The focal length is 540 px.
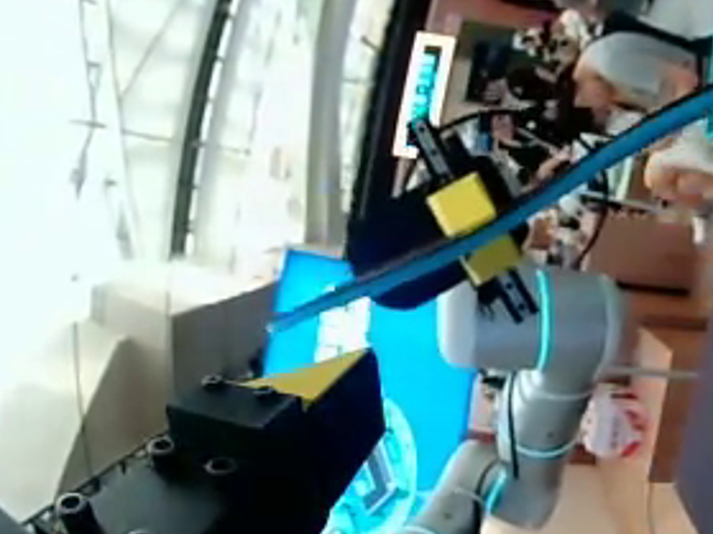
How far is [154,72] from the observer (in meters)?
5.450

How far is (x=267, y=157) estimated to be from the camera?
670.9 cm

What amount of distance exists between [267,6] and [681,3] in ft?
15.729

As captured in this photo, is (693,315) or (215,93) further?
(215,93)

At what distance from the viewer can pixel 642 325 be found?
92.76 inches

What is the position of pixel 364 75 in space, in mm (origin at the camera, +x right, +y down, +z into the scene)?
(16, -2525, 6983)

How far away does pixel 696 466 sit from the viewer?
0.774 metres

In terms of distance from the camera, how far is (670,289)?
272.1 centimetres

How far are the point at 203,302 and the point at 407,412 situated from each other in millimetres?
4809

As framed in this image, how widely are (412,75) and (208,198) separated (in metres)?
3.122

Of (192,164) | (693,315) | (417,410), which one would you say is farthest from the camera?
(192,164)

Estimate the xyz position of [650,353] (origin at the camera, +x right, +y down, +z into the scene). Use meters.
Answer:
(1.271, 0.433, 2.140)

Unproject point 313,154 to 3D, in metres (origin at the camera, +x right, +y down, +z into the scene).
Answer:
(-0.585, -1.378, 6.802)

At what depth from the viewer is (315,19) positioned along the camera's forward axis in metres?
6.099

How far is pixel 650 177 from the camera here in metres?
1.906

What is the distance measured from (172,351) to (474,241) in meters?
5.919

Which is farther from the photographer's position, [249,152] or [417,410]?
[249,152]

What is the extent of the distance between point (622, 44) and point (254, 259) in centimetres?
583.2

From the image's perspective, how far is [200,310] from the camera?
594.1 centimetres

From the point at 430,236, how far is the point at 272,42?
6620 mm

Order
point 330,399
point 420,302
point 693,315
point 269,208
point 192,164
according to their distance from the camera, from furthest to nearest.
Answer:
1. point 269,208
2. point 192,164
3. point 693,315
4. point 420,302
5. point 330,399

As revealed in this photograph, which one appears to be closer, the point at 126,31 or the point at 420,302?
the point at 420,302

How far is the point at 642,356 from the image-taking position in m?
2.239
